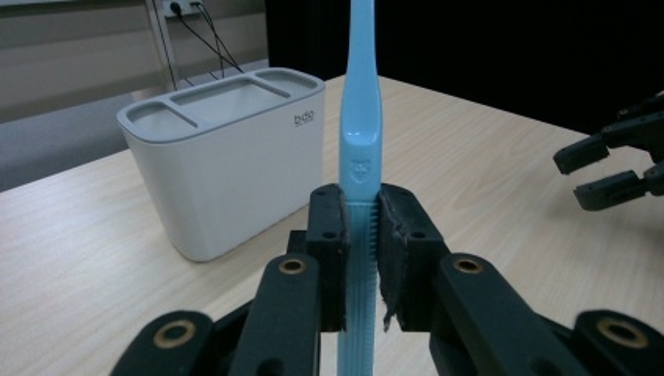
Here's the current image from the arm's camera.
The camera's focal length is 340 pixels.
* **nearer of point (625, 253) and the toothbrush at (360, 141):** The toothbrush at (360, 141)
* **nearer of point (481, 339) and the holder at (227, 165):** Point (481, 339)
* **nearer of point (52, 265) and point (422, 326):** Point (422, 326)
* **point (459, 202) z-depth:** 335 mm
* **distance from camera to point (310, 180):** 308 mm
